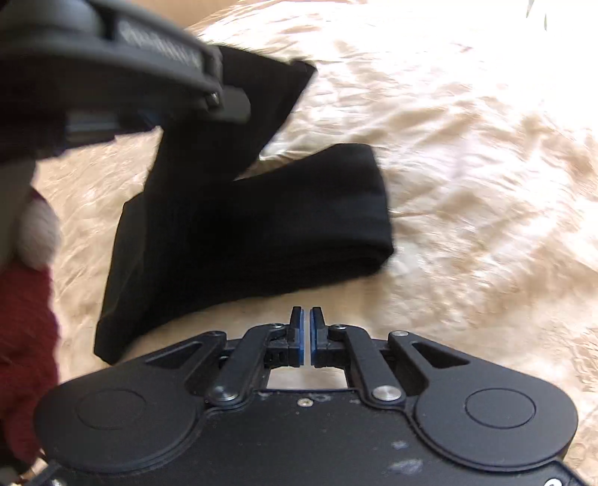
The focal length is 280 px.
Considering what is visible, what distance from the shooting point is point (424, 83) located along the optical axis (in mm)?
292

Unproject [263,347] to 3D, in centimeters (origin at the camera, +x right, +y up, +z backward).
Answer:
(-1.4, -3.2, -8.2)

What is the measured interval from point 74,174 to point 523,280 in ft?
3.009

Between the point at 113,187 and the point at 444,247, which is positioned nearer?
the point at 444,247

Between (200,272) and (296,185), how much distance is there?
120mm

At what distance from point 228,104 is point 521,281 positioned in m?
0.226

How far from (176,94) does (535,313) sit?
25.0 cm

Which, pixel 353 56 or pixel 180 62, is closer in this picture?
pixel 180 62

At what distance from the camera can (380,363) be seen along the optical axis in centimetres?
6.8

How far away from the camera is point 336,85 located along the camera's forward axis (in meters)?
0.342

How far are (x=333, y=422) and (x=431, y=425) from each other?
0.066ft

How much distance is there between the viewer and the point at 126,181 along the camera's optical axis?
386 mm

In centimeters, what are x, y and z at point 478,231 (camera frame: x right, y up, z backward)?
(13.8, 1.1, -19.5)

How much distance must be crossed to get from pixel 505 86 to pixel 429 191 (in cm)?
23.5

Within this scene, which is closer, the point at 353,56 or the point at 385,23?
the point at 353,56

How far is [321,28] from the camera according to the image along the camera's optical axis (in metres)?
0.482

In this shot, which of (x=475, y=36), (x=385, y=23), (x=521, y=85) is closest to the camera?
(x=521, y=85)

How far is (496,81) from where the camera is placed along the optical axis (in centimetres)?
26.9

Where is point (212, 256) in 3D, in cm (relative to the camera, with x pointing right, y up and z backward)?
(-8.3, -1.0, -23.4)

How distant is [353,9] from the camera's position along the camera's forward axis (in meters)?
0.529

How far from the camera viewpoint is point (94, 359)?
25.1cm

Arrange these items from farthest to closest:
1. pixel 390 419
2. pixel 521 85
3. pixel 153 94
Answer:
pixel 521 85 → pixel 153 94 → pixel 390 419

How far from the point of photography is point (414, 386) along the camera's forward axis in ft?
0.214
